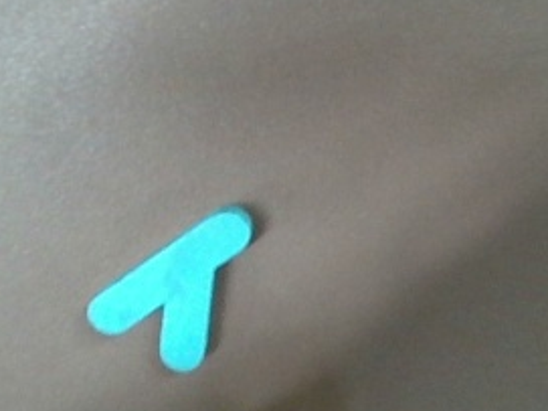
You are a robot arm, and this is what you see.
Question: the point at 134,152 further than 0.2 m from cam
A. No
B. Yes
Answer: A.

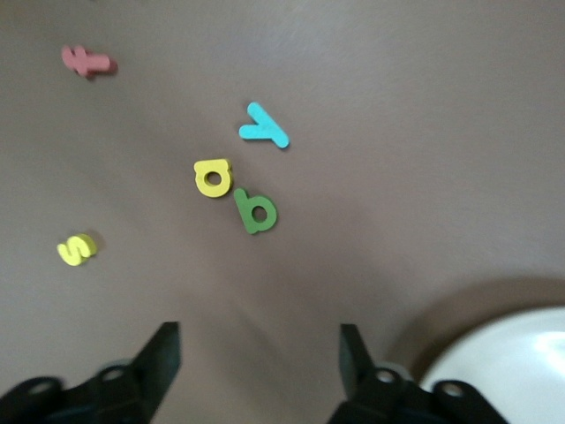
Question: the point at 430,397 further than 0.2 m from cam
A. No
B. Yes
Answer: A.

